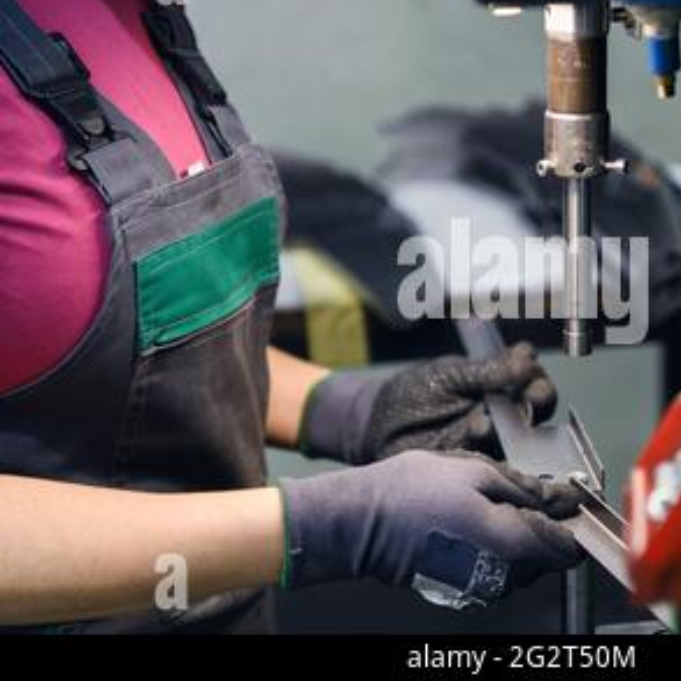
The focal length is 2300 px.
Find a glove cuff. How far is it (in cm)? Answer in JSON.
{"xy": [314, 535], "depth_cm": 168.4}
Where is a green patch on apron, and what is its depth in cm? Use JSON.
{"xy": [205, 275], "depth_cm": 174.6}
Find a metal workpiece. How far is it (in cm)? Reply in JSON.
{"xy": [558, 466], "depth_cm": 174.0}
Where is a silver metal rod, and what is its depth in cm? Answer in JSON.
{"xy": [577, 268], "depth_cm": 156.9}
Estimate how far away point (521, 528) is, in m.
1.642
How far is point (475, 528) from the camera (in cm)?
164.9
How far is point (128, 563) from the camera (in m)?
1.644
